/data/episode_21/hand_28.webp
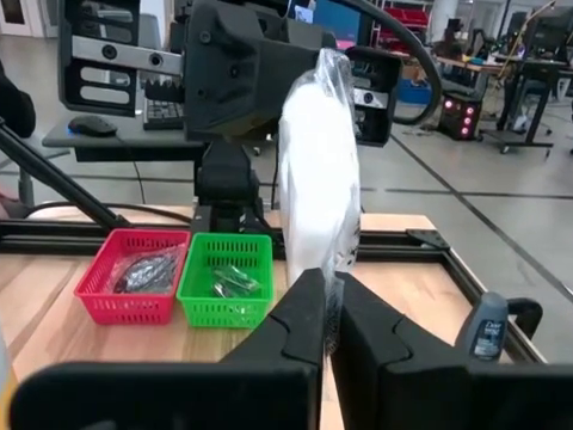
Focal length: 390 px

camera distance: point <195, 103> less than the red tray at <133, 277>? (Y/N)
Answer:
Y.
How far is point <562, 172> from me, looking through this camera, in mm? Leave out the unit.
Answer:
3913
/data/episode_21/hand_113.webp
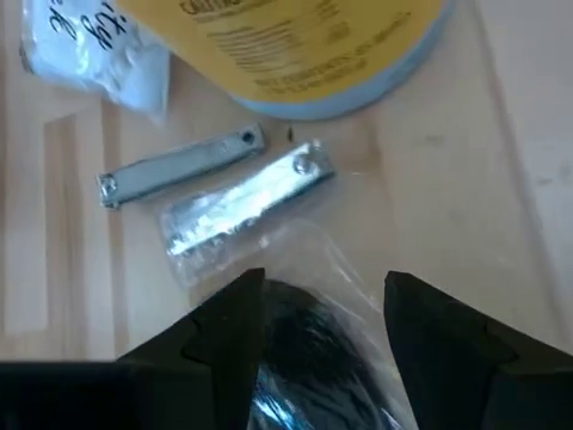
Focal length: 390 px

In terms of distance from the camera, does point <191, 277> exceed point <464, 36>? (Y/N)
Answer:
Y.
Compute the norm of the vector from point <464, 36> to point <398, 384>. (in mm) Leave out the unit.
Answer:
122
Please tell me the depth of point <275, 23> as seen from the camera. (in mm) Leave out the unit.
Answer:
91
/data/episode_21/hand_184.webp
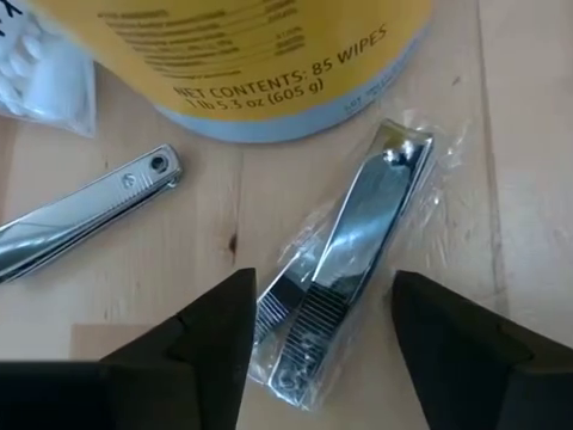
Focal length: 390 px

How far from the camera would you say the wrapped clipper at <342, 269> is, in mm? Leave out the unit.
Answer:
99
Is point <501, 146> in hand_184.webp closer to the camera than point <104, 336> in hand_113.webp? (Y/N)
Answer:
Y.
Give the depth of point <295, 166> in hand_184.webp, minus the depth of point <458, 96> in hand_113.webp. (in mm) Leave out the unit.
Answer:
-29
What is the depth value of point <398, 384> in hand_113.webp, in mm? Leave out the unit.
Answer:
130
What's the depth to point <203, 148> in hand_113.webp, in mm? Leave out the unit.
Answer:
164
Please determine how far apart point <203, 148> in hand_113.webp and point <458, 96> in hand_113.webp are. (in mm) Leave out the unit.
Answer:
100
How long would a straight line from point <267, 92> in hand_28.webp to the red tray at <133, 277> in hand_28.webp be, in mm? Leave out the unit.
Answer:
434
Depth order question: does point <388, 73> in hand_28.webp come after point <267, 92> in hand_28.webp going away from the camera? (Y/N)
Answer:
Y.
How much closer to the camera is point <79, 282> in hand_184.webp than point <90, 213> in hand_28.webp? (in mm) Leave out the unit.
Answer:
462
